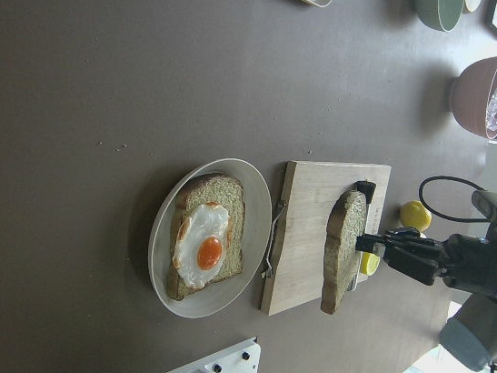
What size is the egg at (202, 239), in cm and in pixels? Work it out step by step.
True span ≈ 10.1 cm
Edge pixels: (189, 286), (214, 202)
Span in pixels = √((214 − 189)² + (286 − 202)²) = 88 px
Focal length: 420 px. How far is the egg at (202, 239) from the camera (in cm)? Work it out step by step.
Depth = focal length × true span / span in pixels = 420 × 10.1 / 88 = 48.2 cm
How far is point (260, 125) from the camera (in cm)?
56.6
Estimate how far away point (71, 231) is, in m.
0.406
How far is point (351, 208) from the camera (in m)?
0.544
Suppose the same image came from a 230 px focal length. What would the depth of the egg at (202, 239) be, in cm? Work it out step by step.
Depth = focal length × true span / span in pixels = 230 × 10.1 / 88 = 26.4 cm
